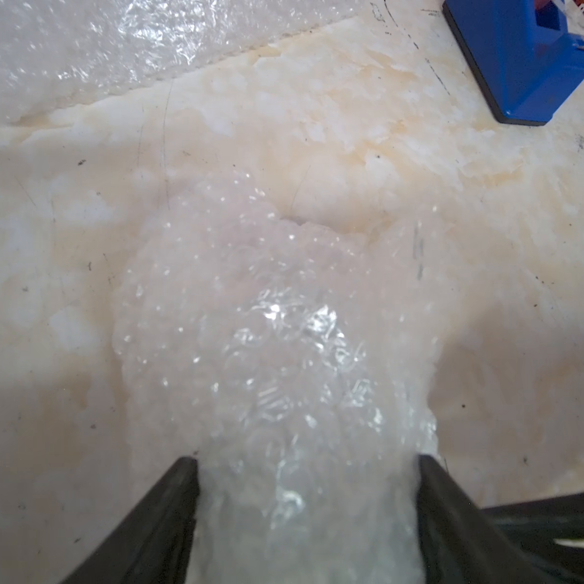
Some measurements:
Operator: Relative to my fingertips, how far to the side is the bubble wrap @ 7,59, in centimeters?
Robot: left by 11.7 cm
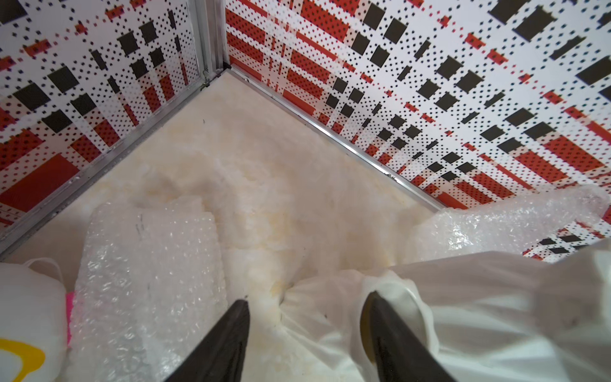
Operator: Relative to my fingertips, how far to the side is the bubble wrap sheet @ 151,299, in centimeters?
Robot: left by 11.4 cm
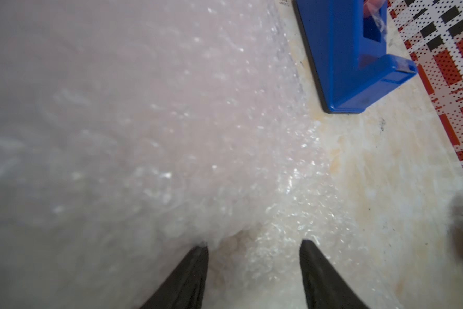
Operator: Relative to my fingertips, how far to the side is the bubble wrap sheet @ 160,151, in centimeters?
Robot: left by 5.6 cm
